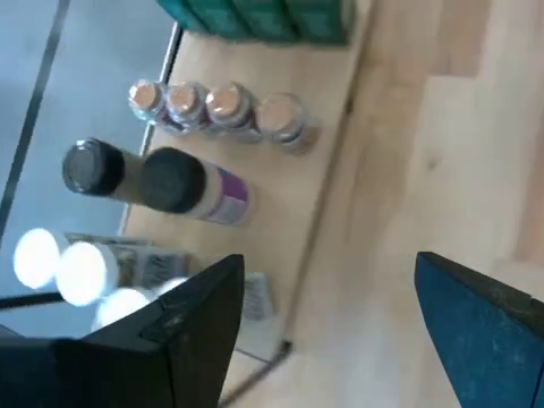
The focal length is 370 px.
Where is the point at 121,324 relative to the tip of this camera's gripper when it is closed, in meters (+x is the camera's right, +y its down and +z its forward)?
(-0.043, 0.001, -0.043)

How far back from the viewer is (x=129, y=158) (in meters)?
0.306

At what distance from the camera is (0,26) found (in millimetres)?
1997

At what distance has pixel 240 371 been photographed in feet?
1.221

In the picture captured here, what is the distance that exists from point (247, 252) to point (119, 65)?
1597mm

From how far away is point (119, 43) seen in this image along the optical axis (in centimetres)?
166.7

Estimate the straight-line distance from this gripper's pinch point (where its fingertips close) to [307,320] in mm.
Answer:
264

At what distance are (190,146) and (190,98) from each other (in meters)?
0.074

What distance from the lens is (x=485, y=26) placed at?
1.095 feet

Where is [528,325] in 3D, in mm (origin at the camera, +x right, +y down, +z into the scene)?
(44, 21, 60)

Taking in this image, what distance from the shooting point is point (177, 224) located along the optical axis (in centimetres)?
37.2

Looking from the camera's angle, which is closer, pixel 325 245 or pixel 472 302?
pixel 472 302

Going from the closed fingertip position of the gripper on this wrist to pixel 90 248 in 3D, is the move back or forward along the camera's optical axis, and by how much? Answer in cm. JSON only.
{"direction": "forward", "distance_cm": 16.0}

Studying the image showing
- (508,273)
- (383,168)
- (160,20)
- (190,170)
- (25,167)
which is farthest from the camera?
(25,167)

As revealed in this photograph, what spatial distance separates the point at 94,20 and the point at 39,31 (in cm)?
36.0

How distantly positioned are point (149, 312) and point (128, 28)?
1.880 m

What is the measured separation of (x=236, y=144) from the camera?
1.185 feet

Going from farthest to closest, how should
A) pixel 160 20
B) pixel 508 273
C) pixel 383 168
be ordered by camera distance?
pixel 160 20, pixel 383 168, pixel 508 273

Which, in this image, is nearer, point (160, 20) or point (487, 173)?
point (487, 173)

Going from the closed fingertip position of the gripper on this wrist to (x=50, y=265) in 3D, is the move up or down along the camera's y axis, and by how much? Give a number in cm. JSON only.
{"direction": "down", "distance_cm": 2.6}

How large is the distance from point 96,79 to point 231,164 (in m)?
1.603

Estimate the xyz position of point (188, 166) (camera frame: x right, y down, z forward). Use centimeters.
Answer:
(-5.5, -2.5, 24.9)

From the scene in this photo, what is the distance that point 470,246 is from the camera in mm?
312

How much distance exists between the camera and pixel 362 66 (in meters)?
0.373

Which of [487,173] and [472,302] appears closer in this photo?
[472,302]

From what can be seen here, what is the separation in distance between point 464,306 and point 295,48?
32.4 cm

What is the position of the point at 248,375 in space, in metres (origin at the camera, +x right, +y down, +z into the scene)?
(-0.023, 0.173, 0.368)
